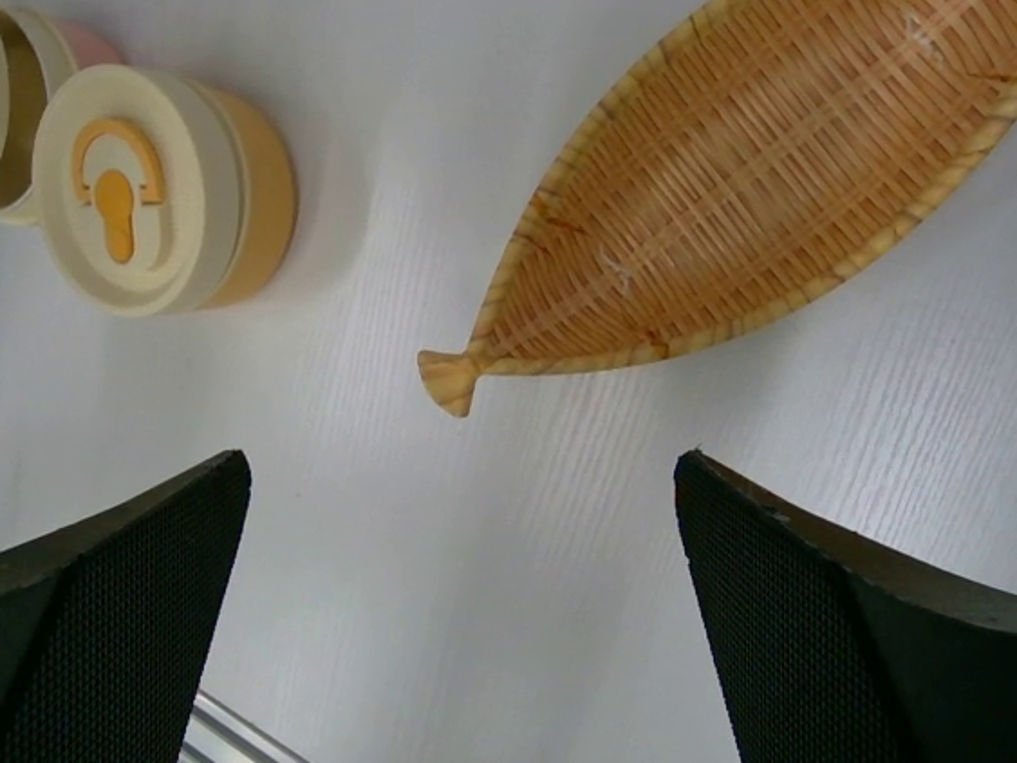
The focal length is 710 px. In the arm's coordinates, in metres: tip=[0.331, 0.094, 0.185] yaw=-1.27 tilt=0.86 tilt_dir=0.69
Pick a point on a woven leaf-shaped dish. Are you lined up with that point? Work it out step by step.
Woven leaf-shaped dish: at (765, 161)
Going straight down, the gripper lands at: (622, 375)
Offset right in the picture ≈ 0.054 m
Offset up in the picture ≈ 0.085 m
Picture right, in the arm's axes = (cos(yaw), sin(yaw)) = (cos(-1.27), sin(-1.27)) = (0.296, -0.955)
Picture up, in the arm's axes = (-sin(yaw), cos(yaw)) = (0.955, 0.296)
Move = offset right × picture right + offset up × picture up = 0.054 × (0.296, -0.955) + 0.085 × (0.955, 0.296) = (0.097, -0.026) m
Target = tip + move = (0.331, 0.094) + (0.097, -0.026) = (0.428, 0.068) m
Distance to move = √(0.097² + (-0.026)²) = 0.100 m
Lined up (within 0.02 m)? 0.100 ≥ 0.02, so no
